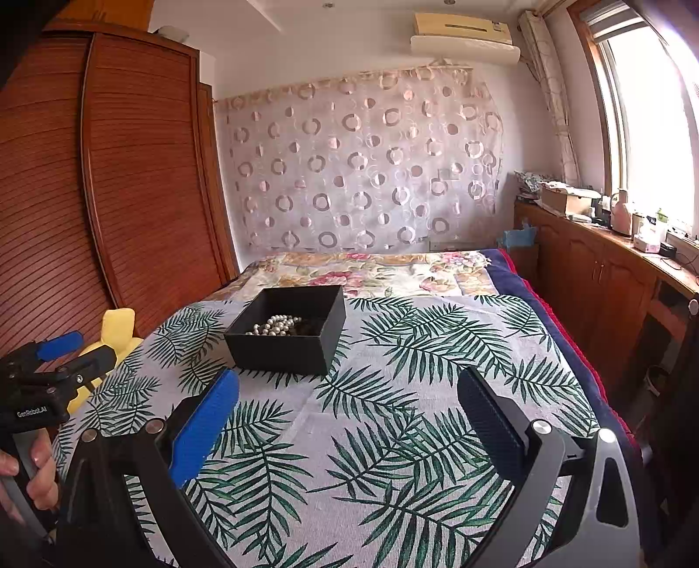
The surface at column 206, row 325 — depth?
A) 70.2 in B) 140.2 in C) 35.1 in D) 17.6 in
D)

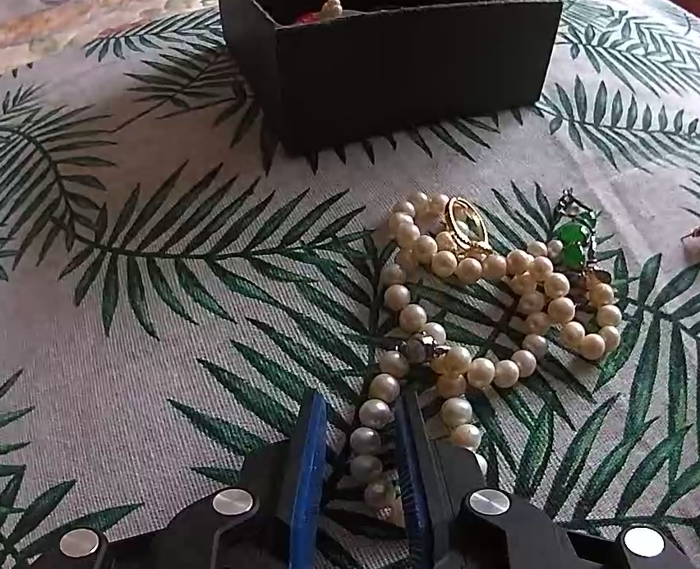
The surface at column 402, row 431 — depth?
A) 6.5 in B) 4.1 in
B)

